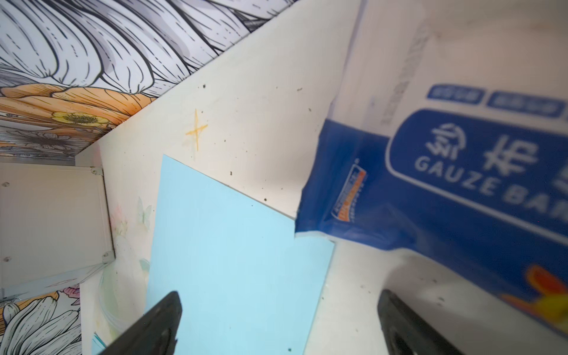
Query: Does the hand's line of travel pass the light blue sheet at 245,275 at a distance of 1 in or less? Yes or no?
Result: no
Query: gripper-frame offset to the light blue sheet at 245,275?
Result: left 1.1 in, down 1.9 in, forward 2.1 in
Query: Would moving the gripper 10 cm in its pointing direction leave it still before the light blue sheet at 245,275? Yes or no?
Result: no
